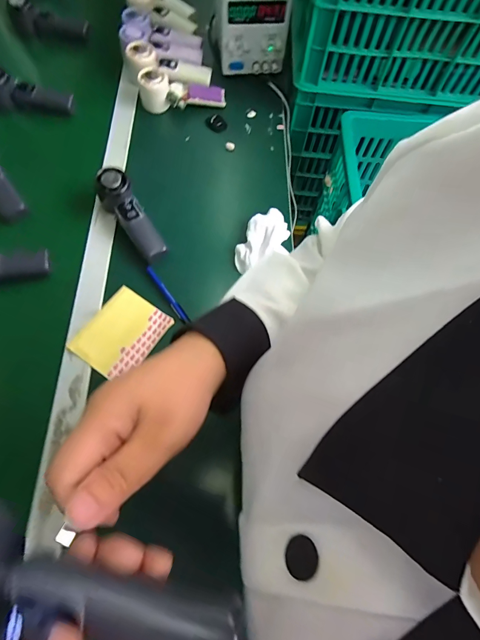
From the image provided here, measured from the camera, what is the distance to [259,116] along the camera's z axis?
679 millimetres

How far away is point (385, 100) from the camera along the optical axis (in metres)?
0.646

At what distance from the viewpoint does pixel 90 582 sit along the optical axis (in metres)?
0.151

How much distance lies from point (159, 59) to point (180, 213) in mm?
305

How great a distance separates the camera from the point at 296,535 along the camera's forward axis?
0.579 ft

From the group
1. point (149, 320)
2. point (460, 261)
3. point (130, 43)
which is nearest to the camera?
point (460, 261)

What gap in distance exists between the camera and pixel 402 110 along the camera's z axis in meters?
0.652

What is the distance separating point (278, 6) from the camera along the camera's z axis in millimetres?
618

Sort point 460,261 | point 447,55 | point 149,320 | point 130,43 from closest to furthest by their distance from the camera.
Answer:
point 460,261, point 149,320, point 447,55, point 130,43

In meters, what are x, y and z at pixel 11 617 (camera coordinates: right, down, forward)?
(-0.093, 0.121, 0.138)

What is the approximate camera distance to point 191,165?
65.7 cm

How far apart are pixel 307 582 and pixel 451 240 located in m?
0.173

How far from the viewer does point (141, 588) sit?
153mm

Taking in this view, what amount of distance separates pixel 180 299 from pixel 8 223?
1.151ft

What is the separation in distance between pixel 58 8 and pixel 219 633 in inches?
46.72

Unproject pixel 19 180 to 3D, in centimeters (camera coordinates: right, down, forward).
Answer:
(-37.4, -23.6, 57.3)

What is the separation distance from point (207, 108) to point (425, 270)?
67.0cm

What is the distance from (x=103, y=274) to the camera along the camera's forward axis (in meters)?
0.526

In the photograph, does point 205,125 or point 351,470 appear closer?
point 351,470

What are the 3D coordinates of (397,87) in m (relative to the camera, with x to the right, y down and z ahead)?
(0.306, -0.450, 0.655)

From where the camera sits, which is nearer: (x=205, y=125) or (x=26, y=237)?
(x=26, y=237)

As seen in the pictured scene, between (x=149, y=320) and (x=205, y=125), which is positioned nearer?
(x=149, y=320)
